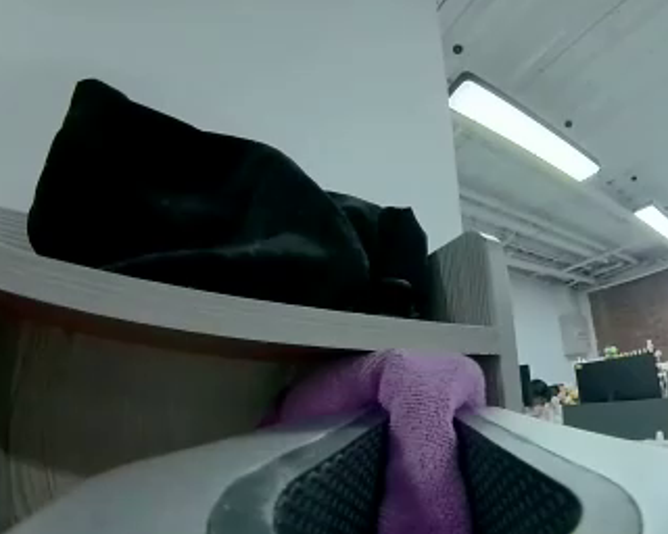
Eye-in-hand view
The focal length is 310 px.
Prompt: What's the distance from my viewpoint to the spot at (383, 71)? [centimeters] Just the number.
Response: 35.5

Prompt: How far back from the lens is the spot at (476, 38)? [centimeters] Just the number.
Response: 132.3

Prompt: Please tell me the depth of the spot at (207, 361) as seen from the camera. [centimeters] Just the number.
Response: 20.5

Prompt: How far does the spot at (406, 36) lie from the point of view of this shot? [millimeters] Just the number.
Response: 406

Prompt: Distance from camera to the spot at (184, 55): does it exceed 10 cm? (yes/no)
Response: Yes

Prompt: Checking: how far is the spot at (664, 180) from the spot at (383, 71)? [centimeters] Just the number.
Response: 345.1

